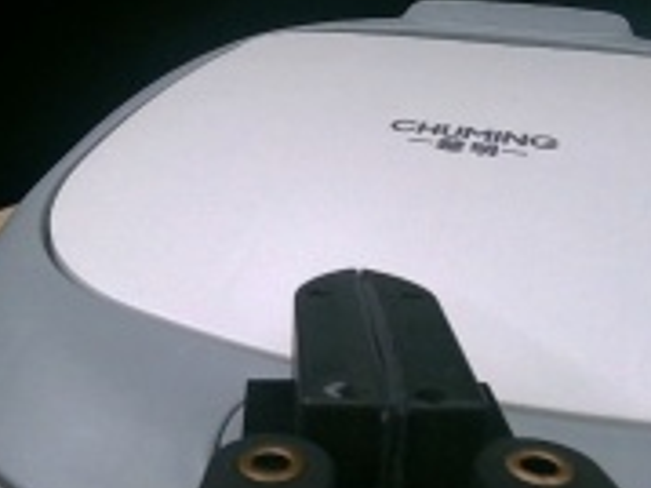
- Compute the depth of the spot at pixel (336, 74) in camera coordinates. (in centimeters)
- The range from the camera to the spot at pixel (336, 74) is 20.4 centimeters.
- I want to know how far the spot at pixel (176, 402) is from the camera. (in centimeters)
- The camera is separated from the spot at pixel (176, 402) by 11.3 centimeters.
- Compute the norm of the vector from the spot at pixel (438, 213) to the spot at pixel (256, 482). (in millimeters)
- The vector from the spot at pixel (438, 213) to the spot at pixel (256, 482) has a length of 94 millimeters.
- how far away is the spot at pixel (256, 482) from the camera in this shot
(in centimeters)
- The spot at pixel (256, 482) lies at roughly 6.6 centimeters from the camera.
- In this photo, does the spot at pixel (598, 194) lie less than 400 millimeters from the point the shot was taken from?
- yes
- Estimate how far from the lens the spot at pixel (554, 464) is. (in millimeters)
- The spot at pixel (554, 464) sits 71 millimeters from the camera.
